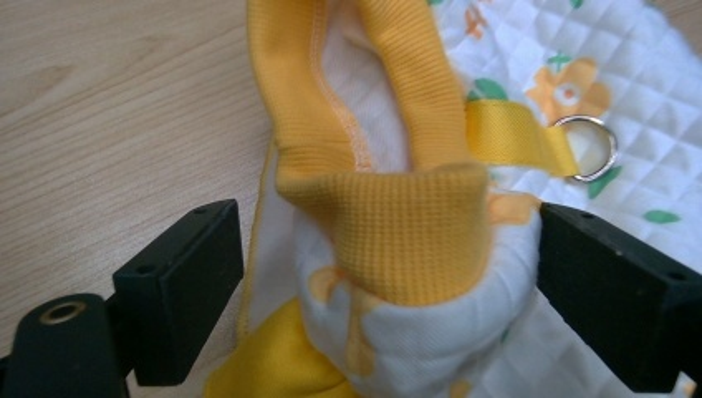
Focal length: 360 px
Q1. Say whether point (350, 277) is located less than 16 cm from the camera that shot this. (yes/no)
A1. yes

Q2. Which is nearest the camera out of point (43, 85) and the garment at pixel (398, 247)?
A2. the garment at pixel (398, 247)

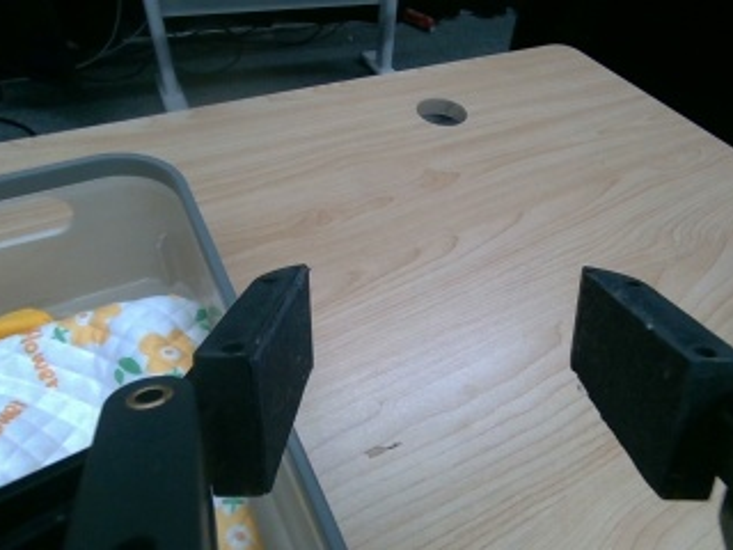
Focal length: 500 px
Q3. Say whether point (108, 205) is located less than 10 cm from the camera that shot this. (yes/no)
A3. no

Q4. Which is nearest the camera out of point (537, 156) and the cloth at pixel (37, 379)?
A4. the cloth at pixel (37, 379)

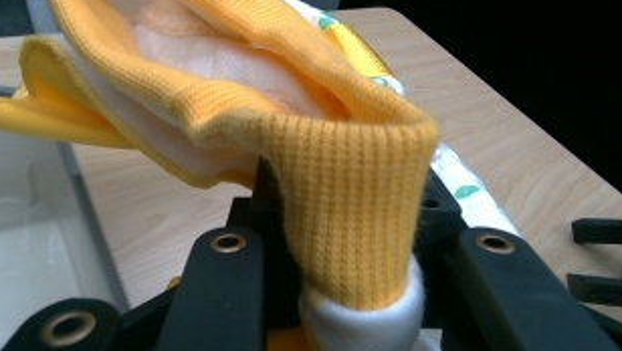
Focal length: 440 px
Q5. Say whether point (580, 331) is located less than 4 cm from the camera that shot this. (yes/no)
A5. no

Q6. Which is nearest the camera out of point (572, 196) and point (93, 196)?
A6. point (93, 196)

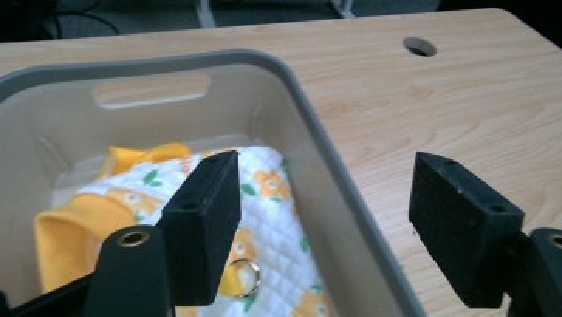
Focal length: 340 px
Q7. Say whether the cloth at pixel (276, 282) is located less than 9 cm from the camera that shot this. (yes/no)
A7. no

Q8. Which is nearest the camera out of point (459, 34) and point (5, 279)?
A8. point (5, 279)

